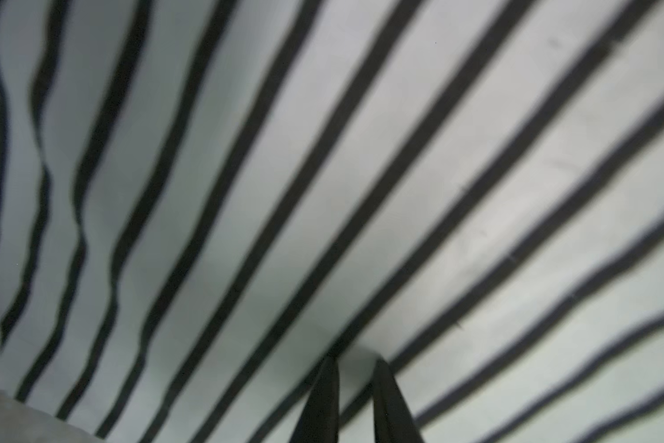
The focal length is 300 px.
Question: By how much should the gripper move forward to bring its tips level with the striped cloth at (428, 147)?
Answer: 1.1 centimeters

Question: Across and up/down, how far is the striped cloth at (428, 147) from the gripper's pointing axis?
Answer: right by 2.0 centimeters and up by 6.5 centimeters

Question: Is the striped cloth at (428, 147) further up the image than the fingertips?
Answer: yes

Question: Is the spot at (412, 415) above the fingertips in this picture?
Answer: no

